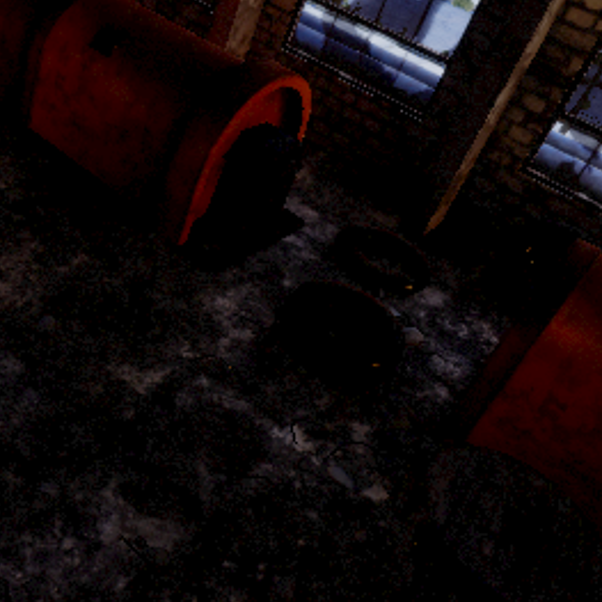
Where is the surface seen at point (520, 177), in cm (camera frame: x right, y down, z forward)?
(317, -195, 1187)

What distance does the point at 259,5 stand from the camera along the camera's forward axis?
12.7 meters

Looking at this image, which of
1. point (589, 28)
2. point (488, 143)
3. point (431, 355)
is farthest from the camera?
point (488, 143)

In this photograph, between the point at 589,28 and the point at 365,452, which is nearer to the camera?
the point at 365,452

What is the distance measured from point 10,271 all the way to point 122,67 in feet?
10.4

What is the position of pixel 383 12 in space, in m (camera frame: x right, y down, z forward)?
(2.65, -9.86, 25.00)

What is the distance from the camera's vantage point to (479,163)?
1209cm

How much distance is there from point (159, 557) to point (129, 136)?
215 inches

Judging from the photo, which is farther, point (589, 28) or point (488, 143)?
point (488, 143)

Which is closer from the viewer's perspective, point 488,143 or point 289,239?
point 289,239

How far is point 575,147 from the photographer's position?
15529mm

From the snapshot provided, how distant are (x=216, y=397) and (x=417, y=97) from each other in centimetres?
980

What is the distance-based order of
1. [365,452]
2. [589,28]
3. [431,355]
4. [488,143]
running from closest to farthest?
[365,452] < [431,355] < [589,28] < [488,143]

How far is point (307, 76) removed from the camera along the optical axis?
12911 millimetres

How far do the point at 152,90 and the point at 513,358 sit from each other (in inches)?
205

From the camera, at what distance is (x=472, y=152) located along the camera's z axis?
11533mm

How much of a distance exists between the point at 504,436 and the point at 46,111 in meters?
7.18

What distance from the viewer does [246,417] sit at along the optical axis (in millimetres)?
7650

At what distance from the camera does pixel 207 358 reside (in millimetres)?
8170

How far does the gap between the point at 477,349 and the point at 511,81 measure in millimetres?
3774

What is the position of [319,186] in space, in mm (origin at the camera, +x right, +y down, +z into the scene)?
(226, -1968, 12457)

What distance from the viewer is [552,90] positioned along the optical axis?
36.7 ft

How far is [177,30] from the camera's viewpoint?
31.4ft
